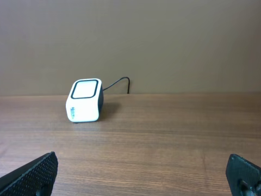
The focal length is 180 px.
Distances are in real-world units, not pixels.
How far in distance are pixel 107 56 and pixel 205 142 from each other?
40.6cm

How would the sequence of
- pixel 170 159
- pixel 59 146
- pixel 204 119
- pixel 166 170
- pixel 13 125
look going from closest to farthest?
pixel 166 170 → pixel 170 159 → pixel 59 146 → pixel 204 119 → pixel 13 125

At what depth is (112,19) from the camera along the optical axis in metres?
0.544

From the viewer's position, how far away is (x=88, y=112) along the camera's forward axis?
486 millimetres

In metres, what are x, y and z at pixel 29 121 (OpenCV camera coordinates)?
(-0.299, 0.070, 0.540)

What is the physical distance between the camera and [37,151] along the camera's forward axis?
0.410 meters

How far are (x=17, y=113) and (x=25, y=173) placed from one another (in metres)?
0.619

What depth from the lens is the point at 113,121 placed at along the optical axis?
491 mm

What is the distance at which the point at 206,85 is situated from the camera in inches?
22.97

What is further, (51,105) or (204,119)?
(51,105)

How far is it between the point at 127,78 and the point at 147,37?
155 mm

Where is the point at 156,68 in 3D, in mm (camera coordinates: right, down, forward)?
(89, -98, 588)

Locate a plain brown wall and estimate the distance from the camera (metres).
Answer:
[187, 38], 0.528 metres

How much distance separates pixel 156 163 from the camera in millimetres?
335

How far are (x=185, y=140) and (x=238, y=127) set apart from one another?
14.0cm

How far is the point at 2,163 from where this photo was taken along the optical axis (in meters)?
0.387

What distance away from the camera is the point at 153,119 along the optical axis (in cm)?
47.8

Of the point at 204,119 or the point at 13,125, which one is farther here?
the point at 13,125
